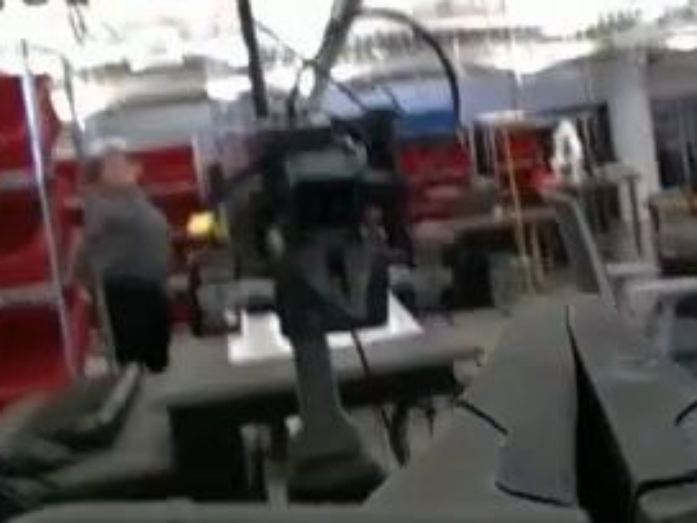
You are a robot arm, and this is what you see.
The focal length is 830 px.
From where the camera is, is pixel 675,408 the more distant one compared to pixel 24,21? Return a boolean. false
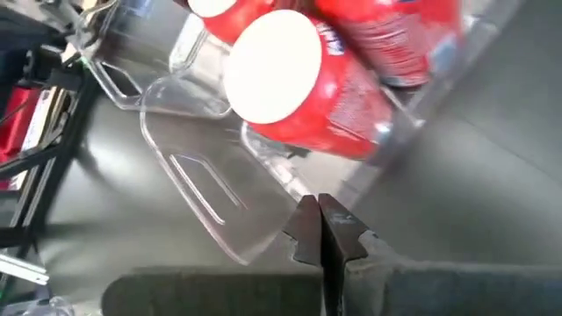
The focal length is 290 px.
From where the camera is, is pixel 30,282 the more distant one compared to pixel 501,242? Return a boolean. true
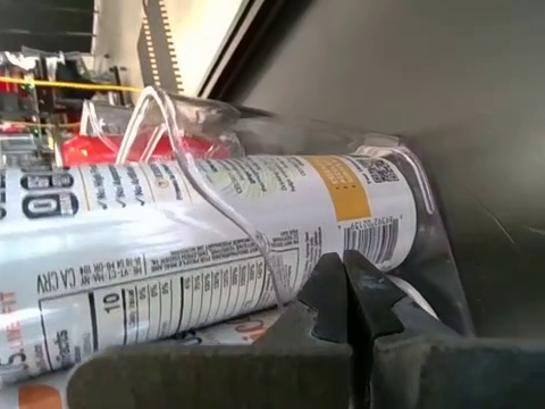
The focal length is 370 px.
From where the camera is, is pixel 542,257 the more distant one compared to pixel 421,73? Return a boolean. false
